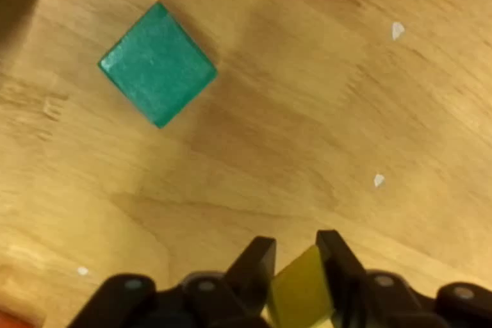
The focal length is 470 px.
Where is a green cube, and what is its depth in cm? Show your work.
Position in the image: (158, 65)
Edges: (126, 32), (191, 100)
Span in the image = √((191 − 126)² + (100 − 32)²) = 94 px
Physical span ≈ 3.4 cm
Depth = focal length × physical span ÷ span in the image = 470 × 3.4 ÷ 94 = 17.0 cm
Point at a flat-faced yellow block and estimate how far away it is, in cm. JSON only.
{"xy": [302, 302], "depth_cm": 15.2}
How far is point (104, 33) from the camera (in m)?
0.19
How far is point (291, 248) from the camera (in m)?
0.25
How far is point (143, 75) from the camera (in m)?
0.18
